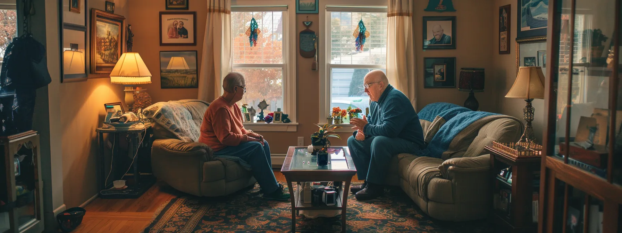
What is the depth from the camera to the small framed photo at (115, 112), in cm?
437.5
